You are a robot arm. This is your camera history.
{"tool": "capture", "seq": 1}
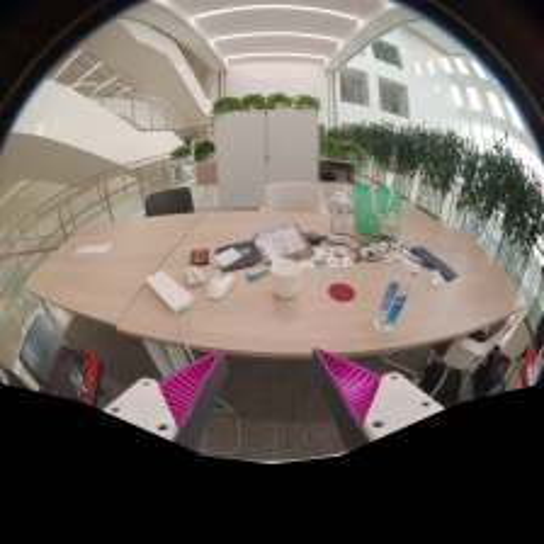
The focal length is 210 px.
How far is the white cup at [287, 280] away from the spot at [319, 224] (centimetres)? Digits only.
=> 64.8
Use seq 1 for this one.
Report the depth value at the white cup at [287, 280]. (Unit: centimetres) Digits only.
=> 61.0
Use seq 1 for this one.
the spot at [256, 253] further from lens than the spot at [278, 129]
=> No
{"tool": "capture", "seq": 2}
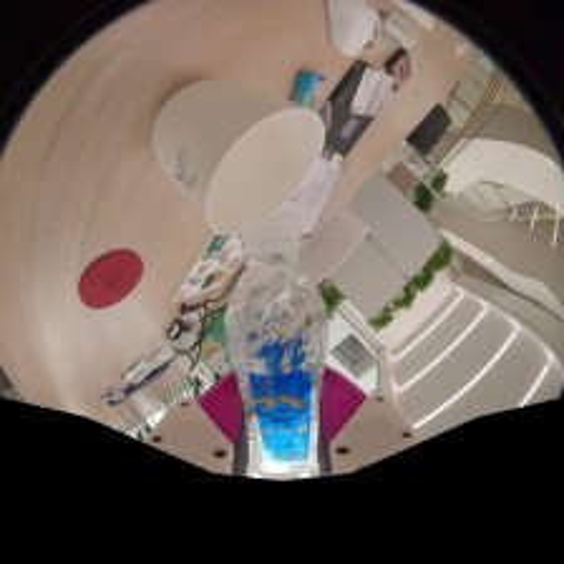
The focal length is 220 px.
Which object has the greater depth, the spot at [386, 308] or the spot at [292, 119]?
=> spot at [386, 308]
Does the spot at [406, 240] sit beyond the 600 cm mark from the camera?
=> No
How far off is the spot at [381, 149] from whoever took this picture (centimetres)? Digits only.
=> 56.7
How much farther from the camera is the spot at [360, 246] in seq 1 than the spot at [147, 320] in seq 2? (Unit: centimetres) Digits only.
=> 58.5
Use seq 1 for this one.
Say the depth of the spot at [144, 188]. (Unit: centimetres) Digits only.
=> 380.3
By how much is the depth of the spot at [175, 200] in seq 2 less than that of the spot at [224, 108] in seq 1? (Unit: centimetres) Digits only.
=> 227.8
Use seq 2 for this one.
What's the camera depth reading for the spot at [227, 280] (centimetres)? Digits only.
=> 50.4
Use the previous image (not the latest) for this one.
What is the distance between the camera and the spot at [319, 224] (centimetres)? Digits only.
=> 115.0
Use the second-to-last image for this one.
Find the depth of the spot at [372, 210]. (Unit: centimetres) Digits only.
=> 95.1
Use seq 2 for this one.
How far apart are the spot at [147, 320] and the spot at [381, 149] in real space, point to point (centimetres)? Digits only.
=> 78.5
